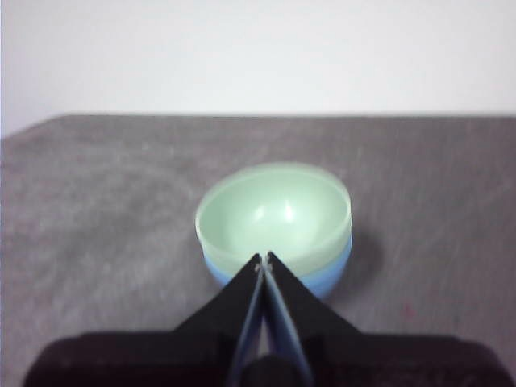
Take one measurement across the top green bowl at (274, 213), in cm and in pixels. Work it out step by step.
Actual span ≈ 13.1 cm
Opposite edges: (195, 219), (351, 219)
Span in the image = 351 - 195 = 156 px
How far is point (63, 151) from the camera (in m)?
0.750
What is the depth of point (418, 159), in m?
0.552
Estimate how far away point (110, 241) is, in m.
0.453
